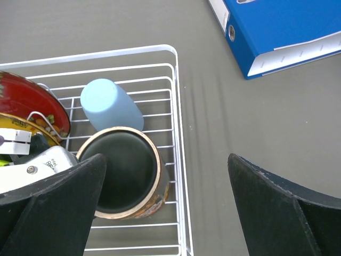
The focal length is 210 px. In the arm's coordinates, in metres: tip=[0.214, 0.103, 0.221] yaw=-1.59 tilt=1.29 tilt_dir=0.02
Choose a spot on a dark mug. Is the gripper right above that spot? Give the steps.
Dark mug: at (125, 179)
Where the gripper would land: (183, 192)
Gap right in the image ≈ -0.057 m
Gap up in the image ≈ 0.001 m
Image right, in the arm's axes = (cos(yaw), sin(yaw)) = (cos(-1.59), sin(-1.59)) = (-0.019, -1.000)
Image up, in the arm's axes = (-sin(yaw), cos(yaw)) = (1.000, -0.019)
Move = gap right * image right + gap up * image up = -0.057 * (-0.019, -1.000) + 0.001 * (1.000, -0.019) = (0.002, 0.057) m
Goal = tip + move = (0.214, 0.103) + (0.002, 0.057) = (0.216, 0.160) m
Length of the move = sqrt(0.002^2 + 0.057^2) = 0.057 m
Lined up (within 0.02 m)? 0.057 >= 0.02, so no
